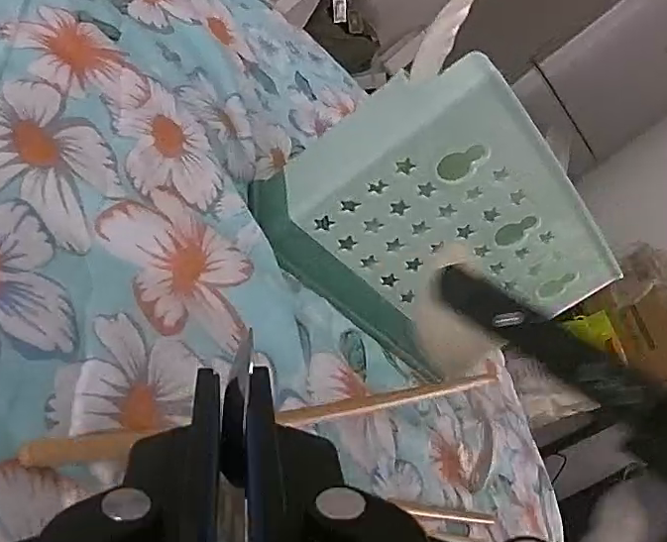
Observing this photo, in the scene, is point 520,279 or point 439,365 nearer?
point 520,279

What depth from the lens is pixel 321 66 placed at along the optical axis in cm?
49.9

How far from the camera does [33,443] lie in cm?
13.8

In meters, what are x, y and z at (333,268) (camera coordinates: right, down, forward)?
(0.000, -0.002, 0.319)

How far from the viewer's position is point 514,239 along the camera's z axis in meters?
0.321

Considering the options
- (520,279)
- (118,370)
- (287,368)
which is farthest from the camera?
(520,279)

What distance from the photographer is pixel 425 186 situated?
29.1 centimetres

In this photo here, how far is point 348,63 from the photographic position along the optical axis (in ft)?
7.450

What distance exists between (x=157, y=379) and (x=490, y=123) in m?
0.182

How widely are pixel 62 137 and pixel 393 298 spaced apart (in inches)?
8.14

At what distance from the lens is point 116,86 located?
0.238 meters

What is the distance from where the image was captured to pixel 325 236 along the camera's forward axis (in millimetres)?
306

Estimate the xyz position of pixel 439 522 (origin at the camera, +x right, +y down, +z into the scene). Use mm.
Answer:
(59, 131, 297)

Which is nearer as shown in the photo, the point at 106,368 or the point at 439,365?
the point at 106,368

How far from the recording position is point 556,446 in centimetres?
194.2

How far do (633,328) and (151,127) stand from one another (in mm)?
1782

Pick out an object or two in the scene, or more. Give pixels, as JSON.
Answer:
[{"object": "knife", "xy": [242, 355]}]

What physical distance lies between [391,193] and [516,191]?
65 millimetres
